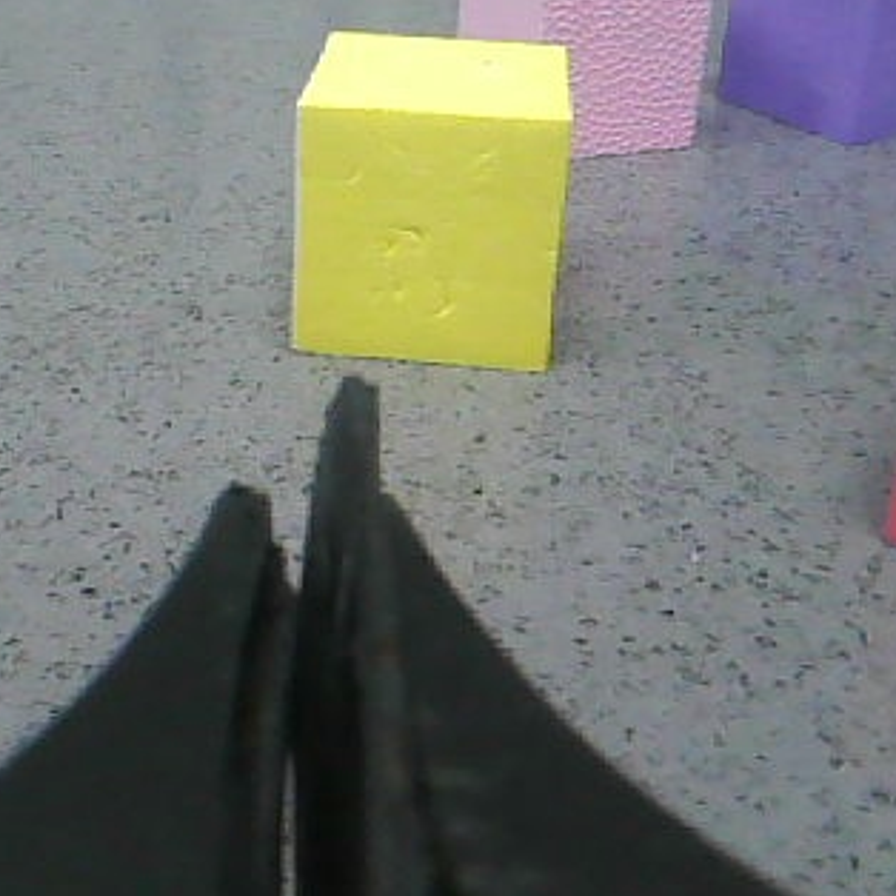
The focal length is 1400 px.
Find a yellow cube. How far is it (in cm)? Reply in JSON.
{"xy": [438, 138], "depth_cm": 30.3}
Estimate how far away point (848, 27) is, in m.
0.46
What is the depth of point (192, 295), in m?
0.36
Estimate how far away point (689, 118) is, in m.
0.46
